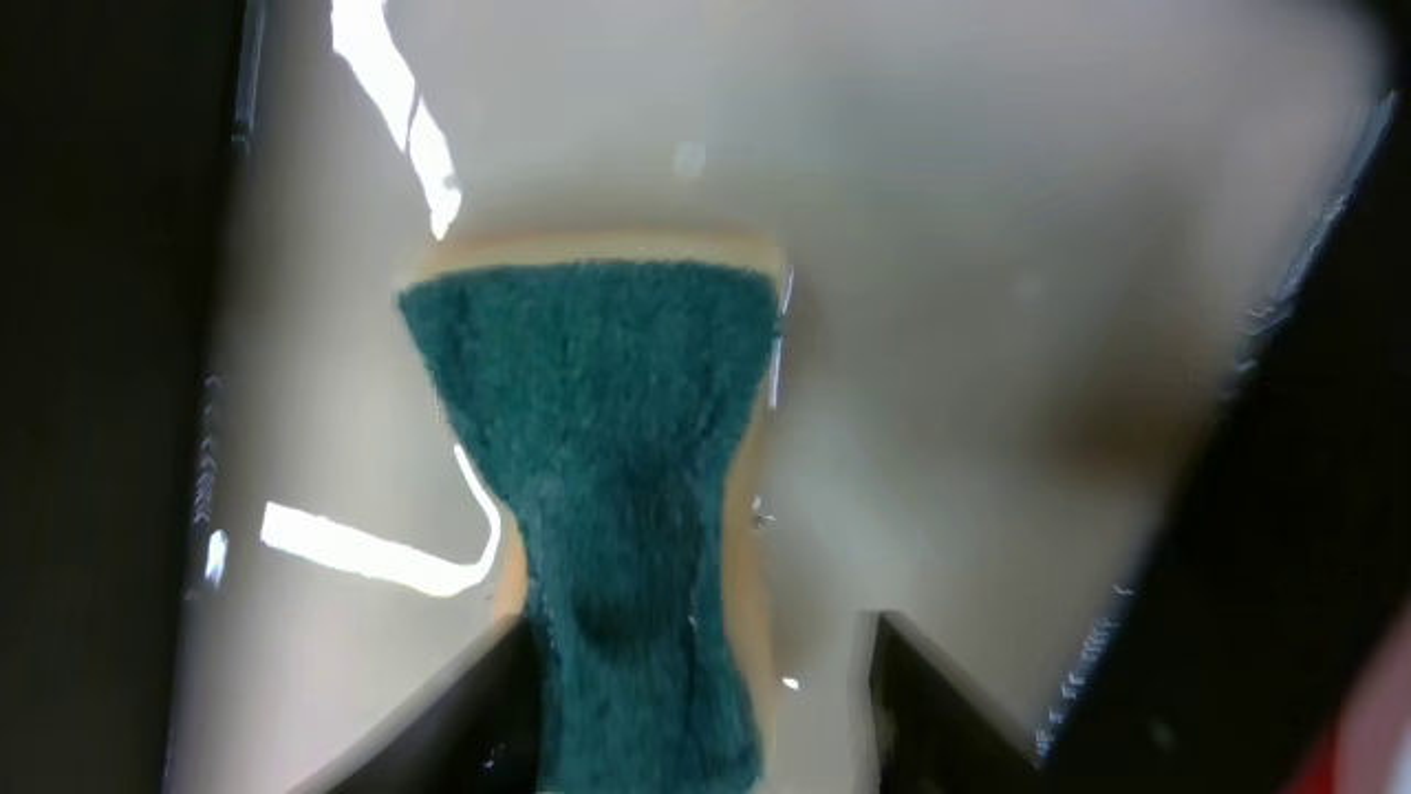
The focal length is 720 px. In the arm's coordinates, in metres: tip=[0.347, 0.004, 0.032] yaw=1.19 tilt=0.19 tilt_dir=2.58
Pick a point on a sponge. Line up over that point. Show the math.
Sponge: at (596, 334)
Where the gripper would land: (697, 615)
Error right in the picture: about -0.013 m
Error up in the picture: about 0.041 m
Picture right, in the arm's axes = (cos(yaw), sin(yaw)) = (cos(1.19), sin(1.19)) = (0.372, 0.928)
Picture up, in the arm's axes = (-sin(yaw), cos(yaw)) = (-0.928, 0.372)
Move = error right * picture right + error up * picture up = -0.013 * (0.372, 0.928) + 0.041 * (-0.928, 0.372) = (-0.043, 0.003) m
Target = tip + move = (0.347, 0.004) + (-0.043, 0.003) = (0.304, 0.007) m
Length of the move = sqrt((-0.043)^2 + 0.003^2) = 0.043 m
Lined up before moving (within 0.02 m)? 0.043 >= 0.02, so no
